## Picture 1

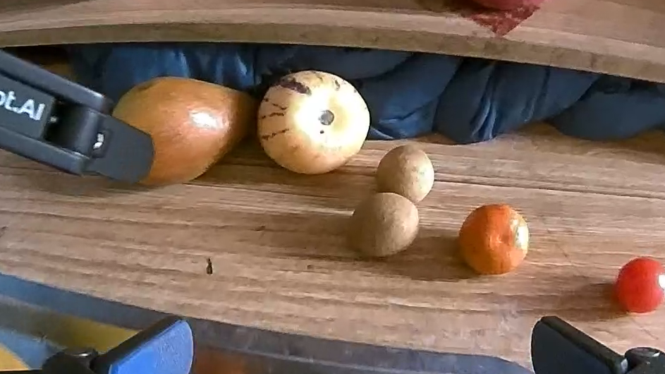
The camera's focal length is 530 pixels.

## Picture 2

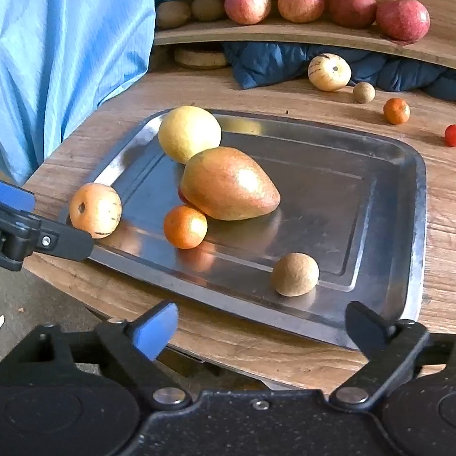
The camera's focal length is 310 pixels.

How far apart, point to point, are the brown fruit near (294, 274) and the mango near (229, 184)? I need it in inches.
About 2.9 inches.

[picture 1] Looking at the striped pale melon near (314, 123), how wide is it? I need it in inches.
About 2.0 inches, judging by the image.

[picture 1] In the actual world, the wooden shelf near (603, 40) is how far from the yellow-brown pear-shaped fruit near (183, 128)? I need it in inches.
roughly 7.9 inches

